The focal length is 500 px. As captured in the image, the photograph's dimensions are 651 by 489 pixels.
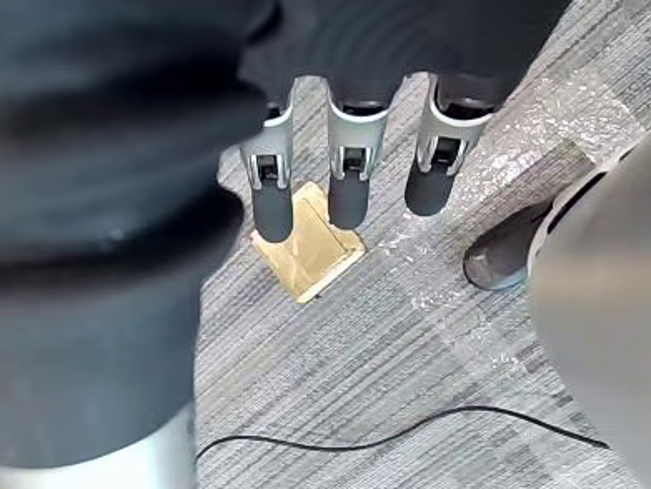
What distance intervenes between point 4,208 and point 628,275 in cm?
16.4

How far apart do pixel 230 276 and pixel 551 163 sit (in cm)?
41.3

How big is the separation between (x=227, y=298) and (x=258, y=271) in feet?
0.192

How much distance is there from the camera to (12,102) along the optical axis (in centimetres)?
3.6

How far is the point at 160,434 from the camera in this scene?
0.205ft

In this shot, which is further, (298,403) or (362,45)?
(298,403)

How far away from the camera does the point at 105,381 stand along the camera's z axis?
0.053 m

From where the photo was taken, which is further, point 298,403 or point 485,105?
point 298,403

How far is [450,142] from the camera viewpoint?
0.136 metres

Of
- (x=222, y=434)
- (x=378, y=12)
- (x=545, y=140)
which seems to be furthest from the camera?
(x=222, y=434)

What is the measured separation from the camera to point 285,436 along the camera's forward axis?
66.4 centimetres

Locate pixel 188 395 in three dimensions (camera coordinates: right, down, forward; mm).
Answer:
(-18, 20, 66)

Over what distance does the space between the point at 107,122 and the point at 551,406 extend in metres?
0.645

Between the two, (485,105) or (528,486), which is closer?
(485,105)

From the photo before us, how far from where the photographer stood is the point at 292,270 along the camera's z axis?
0.655 m

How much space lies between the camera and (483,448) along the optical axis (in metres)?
0.607

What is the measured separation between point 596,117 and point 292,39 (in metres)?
0.594

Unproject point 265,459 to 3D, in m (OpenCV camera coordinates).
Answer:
(-0.082, 0.297, 0.675)

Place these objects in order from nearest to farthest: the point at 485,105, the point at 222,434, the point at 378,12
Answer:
1. the point at 378,12
2. the point at 485,105
3. the point at 222,434

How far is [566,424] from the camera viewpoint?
583 millimetres

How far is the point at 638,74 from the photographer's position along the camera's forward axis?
54.8 centimetres

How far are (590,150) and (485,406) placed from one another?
316 millimetres

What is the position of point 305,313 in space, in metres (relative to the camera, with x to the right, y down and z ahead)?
(-0.026, 0.091, 0.648)
